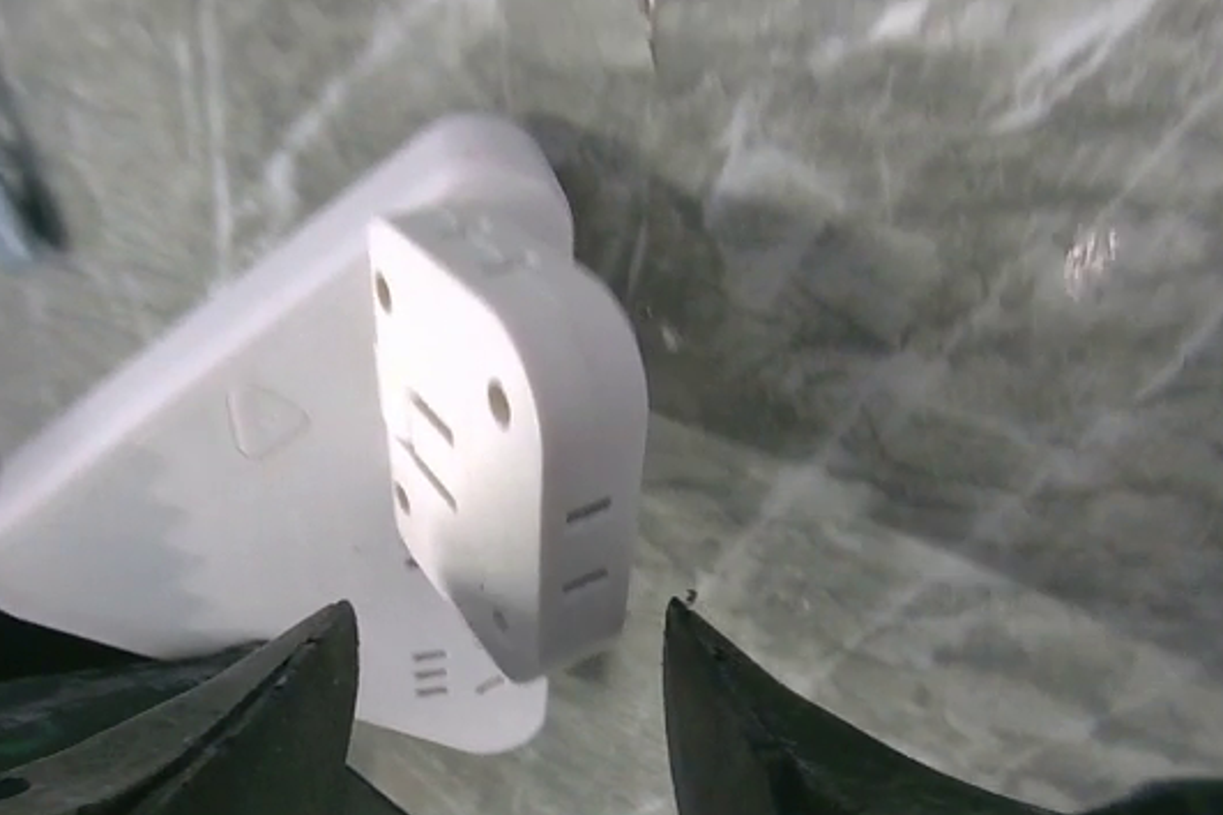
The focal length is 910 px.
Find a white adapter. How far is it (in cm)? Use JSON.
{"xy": [512, 385], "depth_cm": 10.9}
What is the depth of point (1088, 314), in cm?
12.3
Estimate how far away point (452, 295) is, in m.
0.116
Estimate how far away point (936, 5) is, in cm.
11.8
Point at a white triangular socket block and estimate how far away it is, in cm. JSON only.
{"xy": [201, 505], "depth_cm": 16.9}
